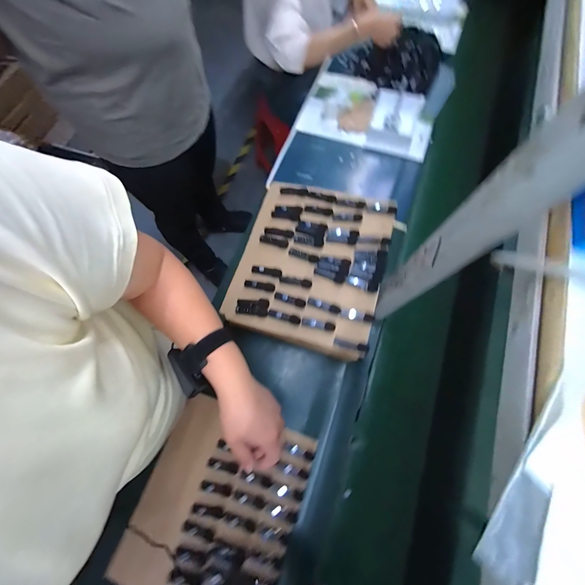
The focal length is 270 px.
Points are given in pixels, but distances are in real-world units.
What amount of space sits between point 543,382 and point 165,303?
36.4cm

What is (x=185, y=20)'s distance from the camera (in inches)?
20.30

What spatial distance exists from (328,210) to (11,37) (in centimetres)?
60.3

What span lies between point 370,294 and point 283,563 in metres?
0.524

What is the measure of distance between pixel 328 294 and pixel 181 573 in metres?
0.577

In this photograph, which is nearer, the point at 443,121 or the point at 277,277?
the point at 277,277

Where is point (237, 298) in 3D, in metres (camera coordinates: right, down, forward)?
(-0.116, 0.012, 0.560)

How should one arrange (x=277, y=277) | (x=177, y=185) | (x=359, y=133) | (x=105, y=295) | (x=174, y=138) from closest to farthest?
(x=105, y=295) < (x=277, y=277) < (x=174, y=138) < (x=359, y=133) < (x=177, y=185)

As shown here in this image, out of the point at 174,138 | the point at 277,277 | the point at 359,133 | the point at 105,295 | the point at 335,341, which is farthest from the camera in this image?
the point at 359,133

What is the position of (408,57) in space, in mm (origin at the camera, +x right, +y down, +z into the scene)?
(359, -727, 827)

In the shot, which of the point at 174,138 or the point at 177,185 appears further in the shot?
the point at 177,185

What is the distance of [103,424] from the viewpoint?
0.696ft

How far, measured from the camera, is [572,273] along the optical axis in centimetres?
19.2

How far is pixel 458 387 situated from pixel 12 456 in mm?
674

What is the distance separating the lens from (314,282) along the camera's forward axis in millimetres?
543

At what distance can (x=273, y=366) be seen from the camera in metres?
0.632

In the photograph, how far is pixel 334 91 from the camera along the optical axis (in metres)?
0.889

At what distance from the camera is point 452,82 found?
735 millimetres

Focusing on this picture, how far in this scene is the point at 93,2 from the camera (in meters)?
0.419

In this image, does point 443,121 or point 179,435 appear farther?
point 443,121

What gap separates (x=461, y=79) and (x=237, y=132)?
4.402ft

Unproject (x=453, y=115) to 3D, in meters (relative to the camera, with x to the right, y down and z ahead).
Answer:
(0.575, -0.632, 0.956)

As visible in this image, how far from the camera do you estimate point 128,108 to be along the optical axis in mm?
566
